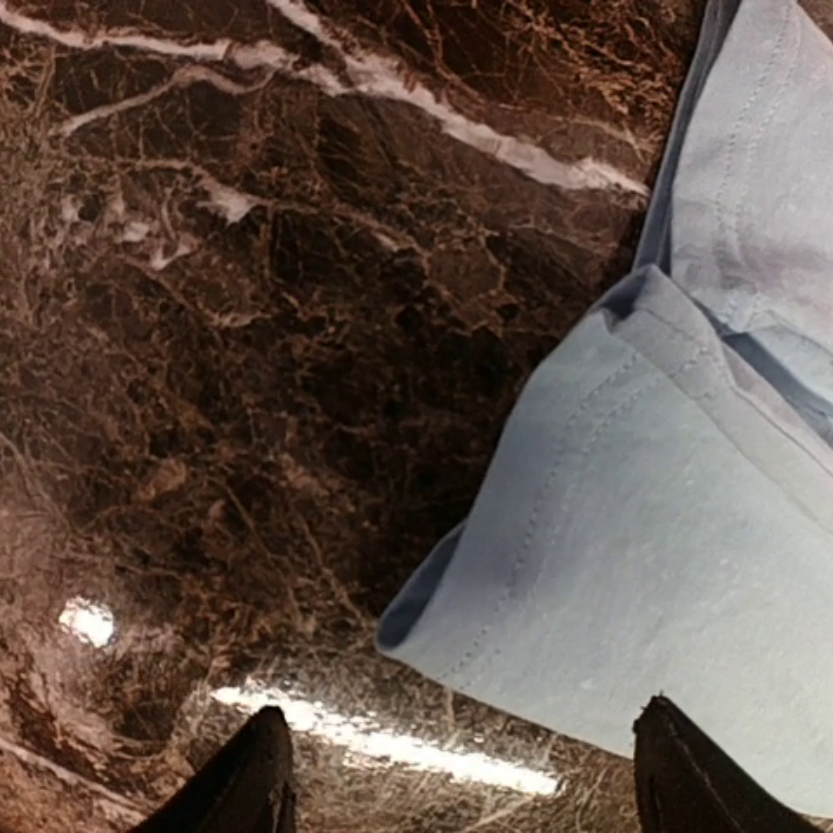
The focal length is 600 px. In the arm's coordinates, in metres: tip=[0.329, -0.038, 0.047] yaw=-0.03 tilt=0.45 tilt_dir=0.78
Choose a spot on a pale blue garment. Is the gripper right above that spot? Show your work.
Pale blue garment: at (747, 512)
Where the gripper would land: (427, 670)
Gap right in the picture ≈ 0.081 m
Gap up in the picture ≈ 0.025 m
Picture right, in the arm's axes = (cos(yaw), sin(yaw)) = (cos(-0.03), sin(-0.03)) = (1.000, -0.030)
Picture up, in the arm's axes = (-sin(yaw), cos(yaw)) = (0.030, 1.000)
Move = gap right * picture right + gap up * picture up = 0.081 * (1.000, -0.030) + 0.025 * (0.030, 1.000) = (0.082, 0.023) m
Target = tip + move = (0.329, -0.038) + (0.082, 0.023) = (0.411, -0.015) m
Length of the move = sqrt(0.082^2 + 0.023^2) = 0.085 m
Lined up (within 0.02 m)? 0.085 >= 0.02, so no
